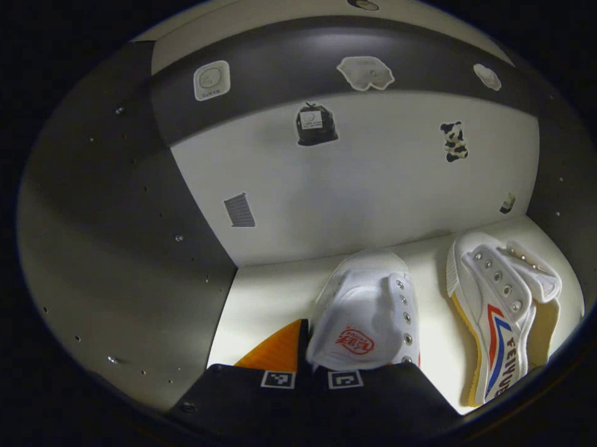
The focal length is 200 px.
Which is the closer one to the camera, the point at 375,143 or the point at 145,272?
the point at 145,272

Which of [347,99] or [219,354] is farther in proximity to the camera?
[219,354]

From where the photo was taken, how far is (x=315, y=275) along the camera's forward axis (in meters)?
0.217

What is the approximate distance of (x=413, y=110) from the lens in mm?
124

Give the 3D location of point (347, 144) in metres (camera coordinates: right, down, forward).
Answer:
(0.041, -0.075, 0.151)

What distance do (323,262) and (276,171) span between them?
0.132m

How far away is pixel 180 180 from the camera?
0.561 feet

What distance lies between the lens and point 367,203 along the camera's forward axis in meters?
0.186

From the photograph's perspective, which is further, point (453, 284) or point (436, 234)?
point (436, 234)

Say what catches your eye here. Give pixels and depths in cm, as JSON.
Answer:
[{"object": "white shelf", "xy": [267, 292], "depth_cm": 21.0}, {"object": "white canvas shoe", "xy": [364, 316], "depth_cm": 10.3}]

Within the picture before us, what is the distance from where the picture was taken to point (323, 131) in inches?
5.75

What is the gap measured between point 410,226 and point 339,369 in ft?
0.611

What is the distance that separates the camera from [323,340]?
92 millimetres

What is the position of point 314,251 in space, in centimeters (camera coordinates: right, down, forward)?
(1.8, 3.7, 22.7)

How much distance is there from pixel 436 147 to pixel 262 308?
257 mm

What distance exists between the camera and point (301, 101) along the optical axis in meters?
0.131

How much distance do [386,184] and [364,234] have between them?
0.069 m

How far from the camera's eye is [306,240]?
218 millimetres
